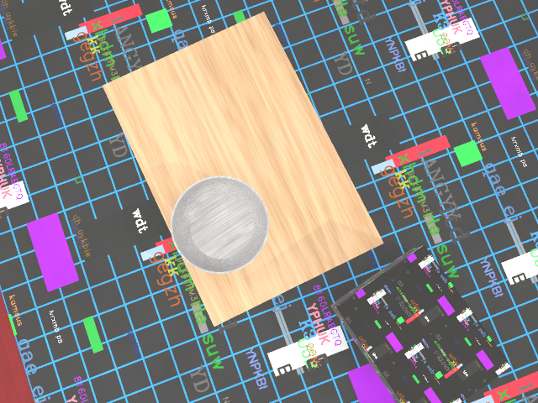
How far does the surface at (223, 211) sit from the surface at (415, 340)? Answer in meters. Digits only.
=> 0.240
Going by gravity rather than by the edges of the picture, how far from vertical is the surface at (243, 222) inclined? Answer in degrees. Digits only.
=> 90
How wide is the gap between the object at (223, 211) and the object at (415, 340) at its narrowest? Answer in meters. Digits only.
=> 0.092
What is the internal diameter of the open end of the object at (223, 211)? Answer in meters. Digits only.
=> 0.099
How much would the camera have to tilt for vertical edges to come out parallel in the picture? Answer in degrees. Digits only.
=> 81
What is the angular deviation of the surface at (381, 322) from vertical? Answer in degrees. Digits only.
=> 90
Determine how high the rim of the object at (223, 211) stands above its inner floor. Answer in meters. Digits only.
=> 0.028
